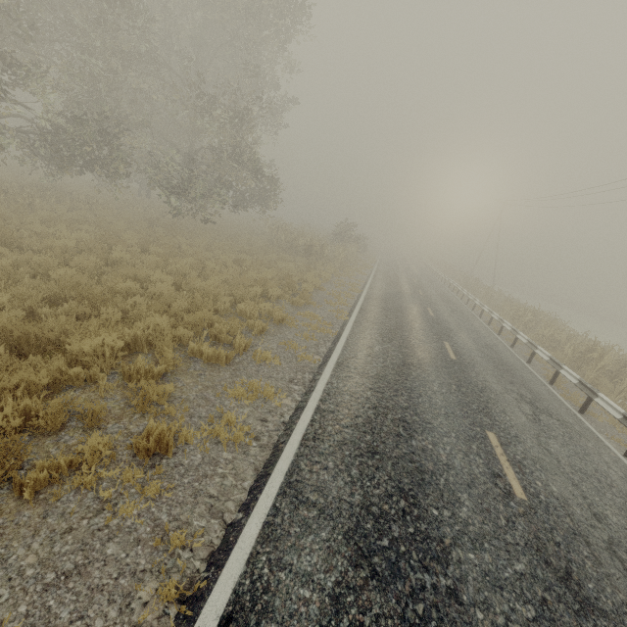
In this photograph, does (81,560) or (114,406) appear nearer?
(81,560)

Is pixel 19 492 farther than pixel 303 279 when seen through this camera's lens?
No

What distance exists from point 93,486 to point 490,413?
303 inches

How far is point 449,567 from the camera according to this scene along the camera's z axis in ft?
11.6

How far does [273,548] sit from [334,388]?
3.60 metres

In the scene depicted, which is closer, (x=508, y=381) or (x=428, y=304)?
(x=508, y=381)

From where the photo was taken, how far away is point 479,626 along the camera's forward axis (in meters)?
3.05

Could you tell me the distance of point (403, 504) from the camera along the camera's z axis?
4.21m

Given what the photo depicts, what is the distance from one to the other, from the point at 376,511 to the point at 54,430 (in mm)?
4248

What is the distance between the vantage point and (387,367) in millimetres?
8328

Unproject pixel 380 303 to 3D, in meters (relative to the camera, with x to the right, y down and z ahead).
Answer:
(3.33, -0.51, 15.56)

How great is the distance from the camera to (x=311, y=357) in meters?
7.86

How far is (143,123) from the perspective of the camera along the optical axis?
17266 mm

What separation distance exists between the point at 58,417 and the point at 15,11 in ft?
52.4

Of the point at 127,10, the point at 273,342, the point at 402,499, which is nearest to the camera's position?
the point at 402,499

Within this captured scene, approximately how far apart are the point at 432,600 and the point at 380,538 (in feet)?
2.30

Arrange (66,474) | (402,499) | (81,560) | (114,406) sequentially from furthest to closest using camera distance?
1. (114,406)
2. (402,499)
3. (66,474)
4. (81,560)

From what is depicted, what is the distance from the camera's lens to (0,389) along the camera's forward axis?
13.3 ft

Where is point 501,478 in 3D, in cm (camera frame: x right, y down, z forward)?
(314, 277, 525)

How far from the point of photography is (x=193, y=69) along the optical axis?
69.2 feet

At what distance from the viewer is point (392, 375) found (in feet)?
26.1

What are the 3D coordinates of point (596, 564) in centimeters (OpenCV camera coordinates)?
(374, 332, 414)

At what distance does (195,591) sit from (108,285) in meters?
7.38
